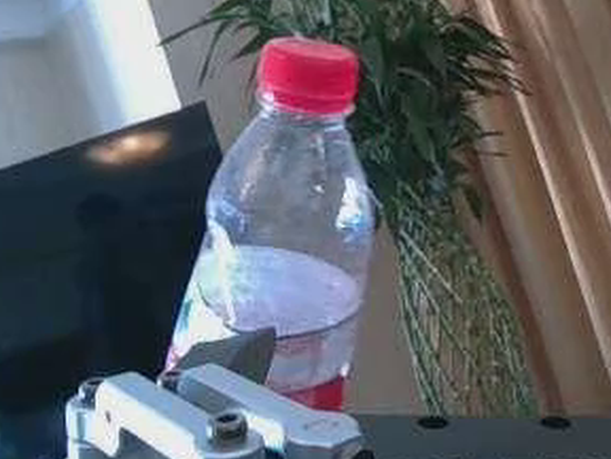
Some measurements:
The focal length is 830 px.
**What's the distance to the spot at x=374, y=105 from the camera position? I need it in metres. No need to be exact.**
~2.15 metres

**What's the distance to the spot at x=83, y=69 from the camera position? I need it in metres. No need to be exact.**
~3.33 metres

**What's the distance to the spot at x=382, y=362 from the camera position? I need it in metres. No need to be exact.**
~3.12 metres

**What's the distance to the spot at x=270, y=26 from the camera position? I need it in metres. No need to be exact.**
~2.23 metres

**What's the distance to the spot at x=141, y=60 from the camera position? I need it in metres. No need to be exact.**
~2.98 metres

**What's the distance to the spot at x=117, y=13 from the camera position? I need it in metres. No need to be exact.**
~3.02 metres

